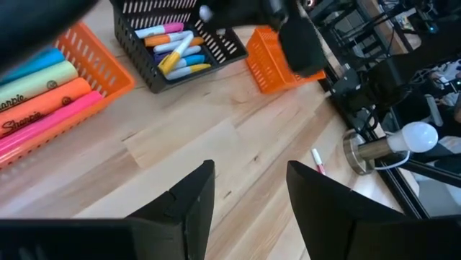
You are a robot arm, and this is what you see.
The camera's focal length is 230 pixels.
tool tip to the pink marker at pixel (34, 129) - 18.4 cm
